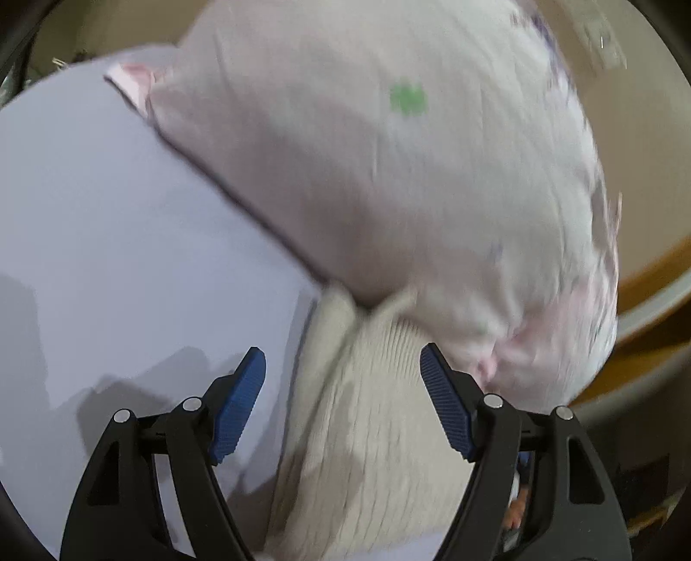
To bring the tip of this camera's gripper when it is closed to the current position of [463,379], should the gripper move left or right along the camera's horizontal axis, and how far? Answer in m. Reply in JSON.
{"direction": "right", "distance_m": 0.046}

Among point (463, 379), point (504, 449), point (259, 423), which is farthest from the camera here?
point (259, 423)

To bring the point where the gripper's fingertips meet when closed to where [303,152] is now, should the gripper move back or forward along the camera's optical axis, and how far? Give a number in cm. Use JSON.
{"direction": "forward", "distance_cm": 4.8}

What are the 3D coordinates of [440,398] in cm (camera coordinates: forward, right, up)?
(9.1, 3.9, -4.5)

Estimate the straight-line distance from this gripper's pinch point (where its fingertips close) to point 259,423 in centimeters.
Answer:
6.7

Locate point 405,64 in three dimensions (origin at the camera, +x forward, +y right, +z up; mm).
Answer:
(138, 46, 156)

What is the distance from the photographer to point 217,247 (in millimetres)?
162

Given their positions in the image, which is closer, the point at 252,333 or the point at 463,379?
the point at 463,379

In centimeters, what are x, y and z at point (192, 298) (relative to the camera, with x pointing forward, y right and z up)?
(13.6, -8.5, -0.9)

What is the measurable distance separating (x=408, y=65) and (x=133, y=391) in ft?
0.852

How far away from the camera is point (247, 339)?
155mm

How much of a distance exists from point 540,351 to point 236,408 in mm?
492

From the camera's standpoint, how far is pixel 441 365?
0.096 m

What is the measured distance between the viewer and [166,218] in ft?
0.459

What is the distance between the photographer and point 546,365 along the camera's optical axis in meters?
0.376

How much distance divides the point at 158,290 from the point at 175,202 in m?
0.067

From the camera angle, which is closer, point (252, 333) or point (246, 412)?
point (246, 412)

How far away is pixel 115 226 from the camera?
0.110 m

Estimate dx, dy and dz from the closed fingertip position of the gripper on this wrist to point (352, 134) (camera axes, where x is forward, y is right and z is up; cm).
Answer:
(3.7, 0.8, 14.0)

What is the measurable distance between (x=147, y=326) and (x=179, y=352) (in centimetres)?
2.2

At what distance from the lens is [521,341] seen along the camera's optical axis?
368 mm

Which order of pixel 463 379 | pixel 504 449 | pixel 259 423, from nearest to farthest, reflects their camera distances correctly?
pixel 504 449 → pixel 463 379 → pixel 259 423

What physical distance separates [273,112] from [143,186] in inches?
4.15

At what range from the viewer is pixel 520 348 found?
0.372m

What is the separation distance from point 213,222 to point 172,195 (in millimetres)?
38

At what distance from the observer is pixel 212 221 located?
0.553ft
